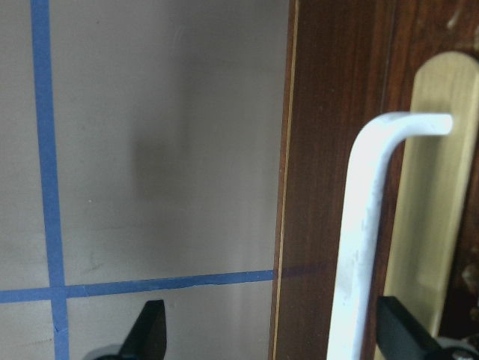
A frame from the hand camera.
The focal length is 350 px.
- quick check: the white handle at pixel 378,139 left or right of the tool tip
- Going by the photo, right.
